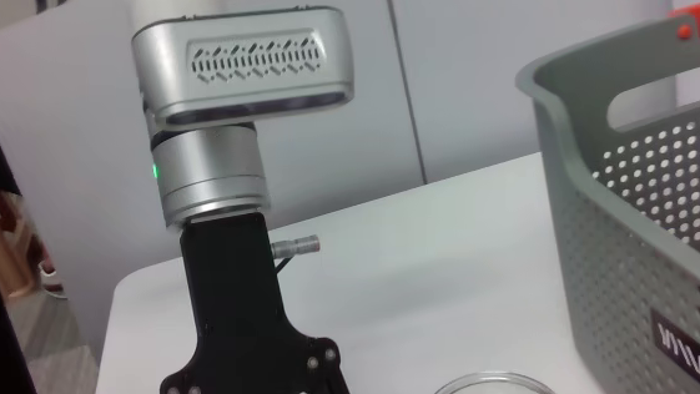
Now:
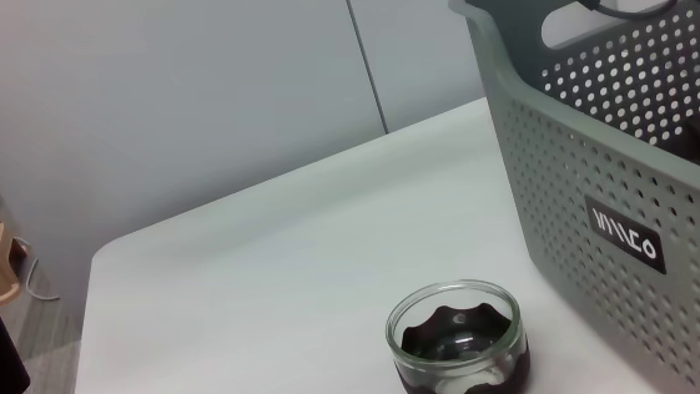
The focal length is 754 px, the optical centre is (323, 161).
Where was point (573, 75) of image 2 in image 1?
[636, 159]
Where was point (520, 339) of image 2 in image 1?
out of view
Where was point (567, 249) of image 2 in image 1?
[621, 354]
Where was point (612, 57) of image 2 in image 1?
[678, 144]
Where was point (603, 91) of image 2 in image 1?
[665, 177]
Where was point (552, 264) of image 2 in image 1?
[601, 362]
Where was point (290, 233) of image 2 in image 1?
[319, 285]
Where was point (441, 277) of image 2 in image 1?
[477, 355]
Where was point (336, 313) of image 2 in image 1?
[364, 383]
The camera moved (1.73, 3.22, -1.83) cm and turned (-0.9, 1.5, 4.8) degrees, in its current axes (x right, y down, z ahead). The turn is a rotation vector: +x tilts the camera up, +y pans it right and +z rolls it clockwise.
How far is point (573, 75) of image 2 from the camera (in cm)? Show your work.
Same point in image 1: (636, 159)
Lens distortion: small
Without the rotation = (636, 159) rotated by (0.9, -1.5, -4.8) degrees = (612, 122)
Disparity in y = 122 - 75 = 47 px
Pixels from centre = 122 - 161 = -39 px
Depth = (focal length * move down - pixels from centre * move ahead) / disparity = (754 * 3.22 - (-39) * (-1.83)) / 47 = (2427.88 - 71.37) / 47 = 2356.51 / 47 = 50.1 cm
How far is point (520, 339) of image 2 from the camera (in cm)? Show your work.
Same point in image 1: out of view, so can't triangulate
Depth by eye ~ 40.4 cm
